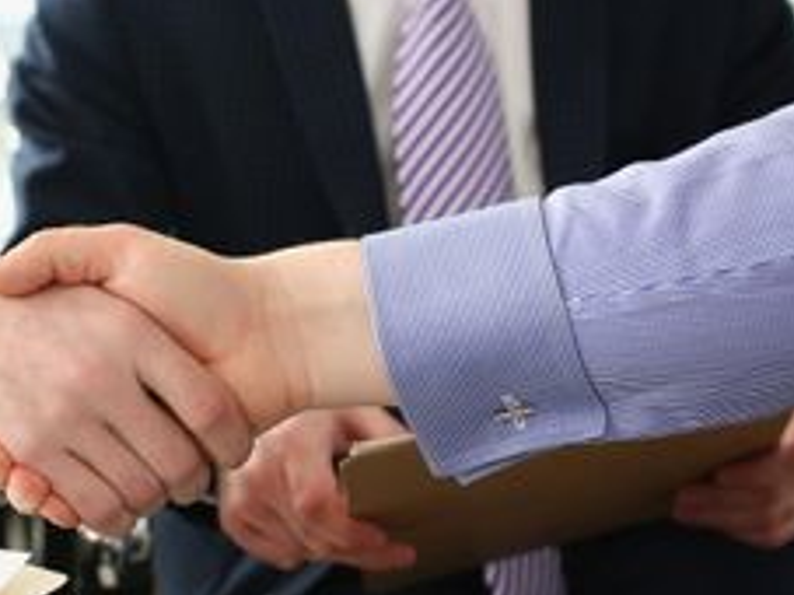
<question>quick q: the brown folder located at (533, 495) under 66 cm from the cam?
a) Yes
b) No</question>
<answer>b</answer>
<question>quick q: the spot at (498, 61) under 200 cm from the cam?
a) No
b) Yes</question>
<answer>b</answer>
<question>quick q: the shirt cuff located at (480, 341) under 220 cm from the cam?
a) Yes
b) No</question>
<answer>a</answer>
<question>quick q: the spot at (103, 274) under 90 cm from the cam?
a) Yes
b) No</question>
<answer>b</answer>
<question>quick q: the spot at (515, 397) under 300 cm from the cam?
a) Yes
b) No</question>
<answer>a</answer>
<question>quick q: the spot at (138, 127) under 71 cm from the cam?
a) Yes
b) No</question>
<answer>b</answer>
